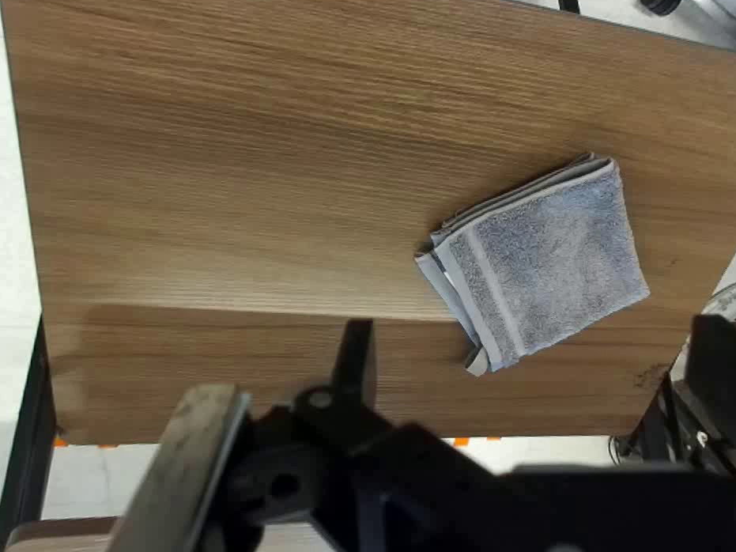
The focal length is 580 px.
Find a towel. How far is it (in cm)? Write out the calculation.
Pixel: (550, 261)
Endpoints: (448, 307), (629, 220)
Size in pixels = √((629 - 448)² + (307 - 220)²) = 201 px
Actual size ≈ 17.7 cm
Depth = focal length · actual size / size in pixels = 580 · 17.7 / 201 = 51.1 cm
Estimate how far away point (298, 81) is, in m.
0.41
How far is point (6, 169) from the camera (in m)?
1.01
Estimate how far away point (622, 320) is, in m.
0.59
